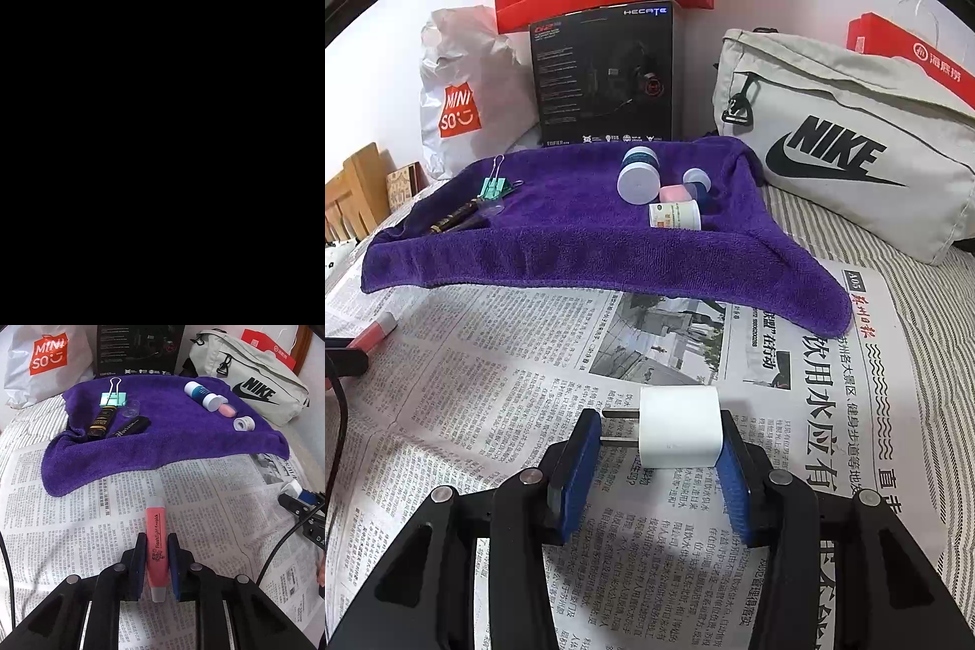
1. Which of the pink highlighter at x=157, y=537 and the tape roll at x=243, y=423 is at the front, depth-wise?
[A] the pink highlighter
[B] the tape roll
A
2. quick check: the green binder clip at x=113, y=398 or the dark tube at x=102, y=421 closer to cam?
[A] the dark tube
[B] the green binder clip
A
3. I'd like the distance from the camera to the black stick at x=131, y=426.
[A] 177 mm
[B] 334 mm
A
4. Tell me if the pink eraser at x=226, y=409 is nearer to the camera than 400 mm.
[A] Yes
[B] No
A
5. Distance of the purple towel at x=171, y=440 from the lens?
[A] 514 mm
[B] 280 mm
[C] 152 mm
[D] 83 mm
C
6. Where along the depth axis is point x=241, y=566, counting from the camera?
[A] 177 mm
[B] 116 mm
B
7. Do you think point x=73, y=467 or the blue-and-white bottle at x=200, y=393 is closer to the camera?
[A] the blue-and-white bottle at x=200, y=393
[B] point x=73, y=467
B
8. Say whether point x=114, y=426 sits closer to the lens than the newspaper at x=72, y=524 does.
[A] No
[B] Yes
A
